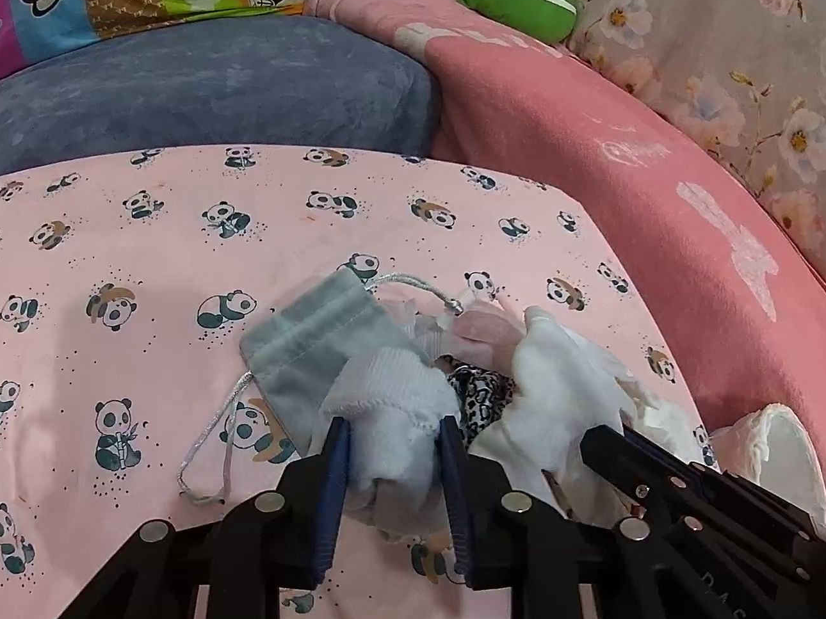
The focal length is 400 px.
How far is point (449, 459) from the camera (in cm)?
9.9
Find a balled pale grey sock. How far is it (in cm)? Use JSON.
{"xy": [394, 420], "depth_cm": 11.4}
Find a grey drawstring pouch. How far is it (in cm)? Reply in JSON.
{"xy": [317, 337], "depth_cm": 18.0}
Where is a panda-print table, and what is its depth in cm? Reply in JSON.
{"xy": [130, 266], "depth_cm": 19.5}
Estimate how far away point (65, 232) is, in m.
0.196
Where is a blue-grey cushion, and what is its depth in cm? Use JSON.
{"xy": [209, 95], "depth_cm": 35.7}
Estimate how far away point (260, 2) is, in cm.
56.7
